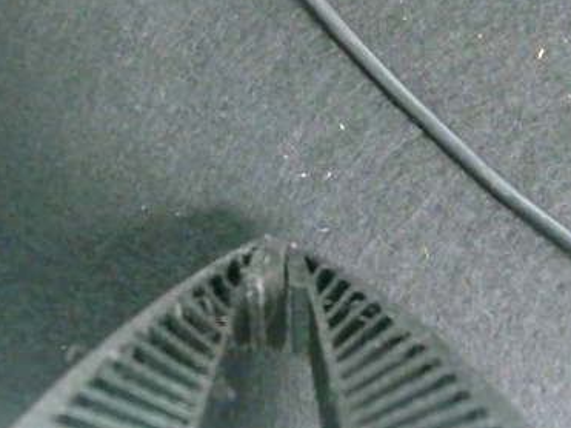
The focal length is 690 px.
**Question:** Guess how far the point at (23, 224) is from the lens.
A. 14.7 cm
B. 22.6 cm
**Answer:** A.

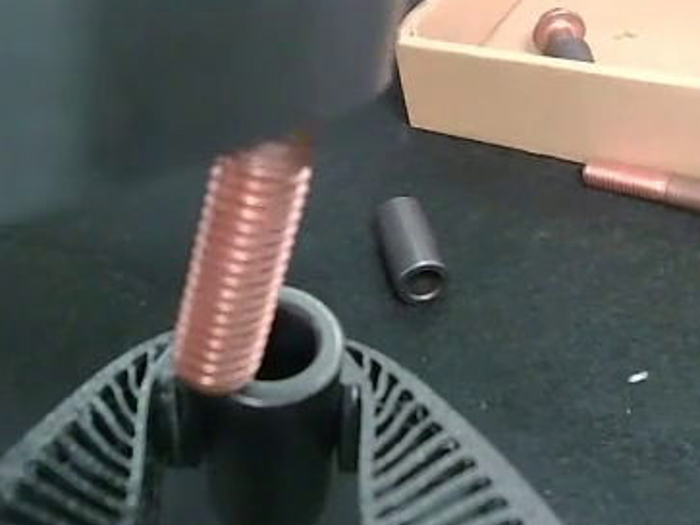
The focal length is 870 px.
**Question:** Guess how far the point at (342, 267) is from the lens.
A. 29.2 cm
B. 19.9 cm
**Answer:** A.

